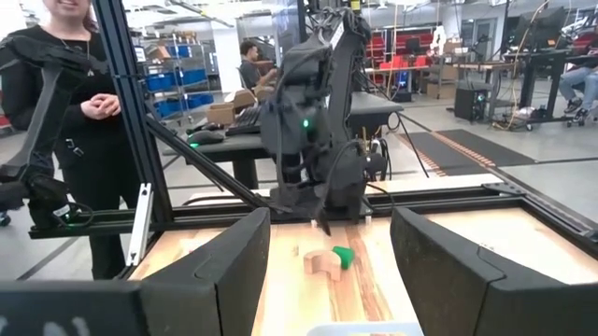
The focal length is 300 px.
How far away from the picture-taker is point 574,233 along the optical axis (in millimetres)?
483

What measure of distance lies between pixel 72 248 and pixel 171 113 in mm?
2709

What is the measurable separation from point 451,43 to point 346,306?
16.422ft

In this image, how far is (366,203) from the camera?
0.60 metres

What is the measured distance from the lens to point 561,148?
3274 millimetres

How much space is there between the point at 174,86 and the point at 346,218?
4.39m

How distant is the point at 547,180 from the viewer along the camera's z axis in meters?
2.60

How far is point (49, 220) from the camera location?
60.9 centimetres

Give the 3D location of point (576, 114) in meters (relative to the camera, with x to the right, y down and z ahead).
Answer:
(3.524, -0.710, 3.846)

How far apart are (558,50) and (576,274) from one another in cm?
462.3

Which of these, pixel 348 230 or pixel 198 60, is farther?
pixel 198 60

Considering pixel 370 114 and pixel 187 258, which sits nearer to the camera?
pixel 187 258

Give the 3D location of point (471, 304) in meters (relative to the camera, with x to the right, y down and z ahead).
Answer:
(0.035, 0.028, 0.062)

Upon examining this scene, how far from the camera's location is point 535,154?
3190mm

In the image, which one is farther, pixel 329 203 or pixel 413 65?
pixel 413 65

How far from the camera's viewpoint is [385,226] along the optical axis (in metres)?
0.57

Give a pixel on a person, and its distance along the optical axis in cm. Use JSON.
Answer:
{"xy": [92, 154], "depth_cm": 90.0}

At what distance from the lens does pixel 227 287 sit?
0.06 m
